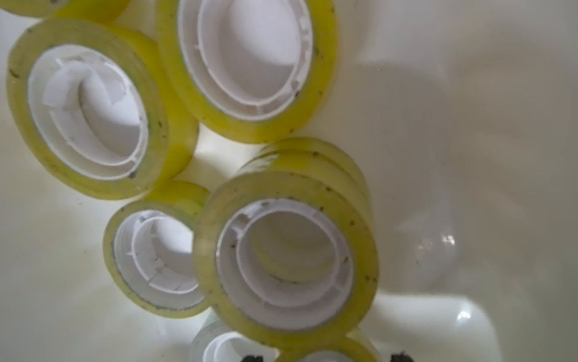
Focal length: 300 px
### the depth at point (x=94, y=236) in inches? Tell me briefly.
Around 5.3in.

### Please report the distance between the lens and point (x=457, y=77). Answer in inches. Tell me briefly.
Roughly 3.4in.

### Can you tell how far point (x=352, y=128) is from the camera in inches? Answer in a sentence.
That's 3.9in.

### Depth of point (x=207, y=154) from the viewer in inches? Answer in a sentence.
The depth is 4.5in.

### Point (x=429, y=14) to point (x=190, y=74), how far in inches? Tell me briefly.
2.7in

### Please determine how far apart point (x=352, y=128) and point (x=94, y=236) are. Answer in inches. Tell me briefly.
4.5in

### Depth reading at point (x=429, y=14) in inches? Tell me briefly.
Roughly 3.2in.

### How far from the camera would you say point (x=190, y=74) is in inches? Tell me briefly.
Depth: 3.5in.

